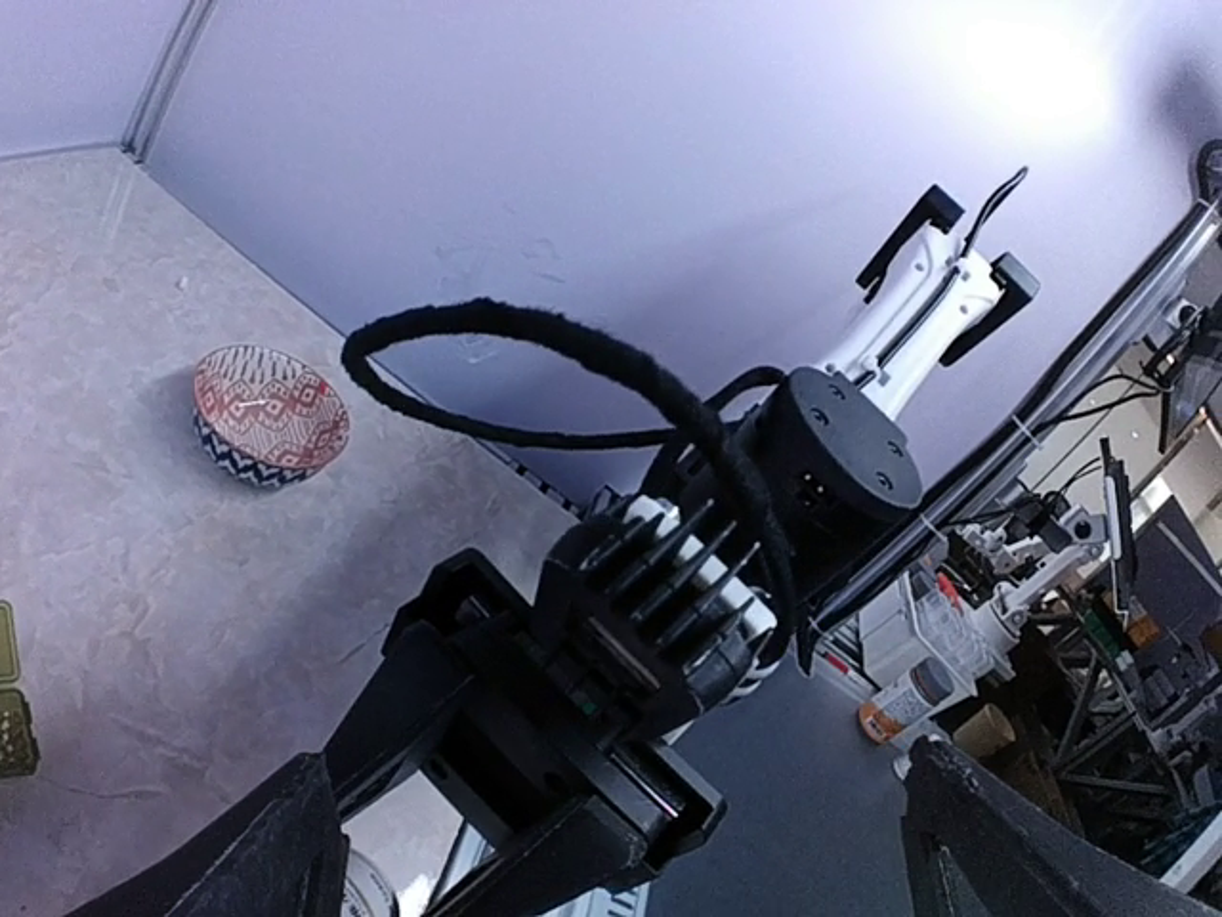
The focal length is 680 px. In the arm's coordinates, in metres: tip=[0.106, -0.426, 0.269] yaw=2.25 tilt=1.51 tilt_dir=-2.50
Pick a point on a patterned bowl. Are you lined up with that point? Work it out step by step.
Patterned bowl: at (273, 425)
Going straight down, the gripper lands at: (454, 898)
Error right in the image ≈ -0.134 m
Error up in the image ≈ 0.350 m
Image right, in the arm's axes = (cos(yaw), sin(yaw)) = (cos(2.25), sin(2.25)) = (-0.628, 0.778)
Image up, in the arm's axes = (-sin(yaw), cos(yaw)) = (-0.778, -0.628)
Move = error right · image right + error up · image up = -0.134 · (-0.628, 0.778) + 0.350 · (-0.778, -0.628) = (-0.188, -0.324) m
Target = tip + move = (0.106, -0.426) + (-0.188, -0.324) = (-0.082, -0.750) m
Length of the move = √((-0.188)² + (-0.324)²) = 0.375 m
Lined up (within 0.02 m)? 0.375 ≥ 0.02, so no
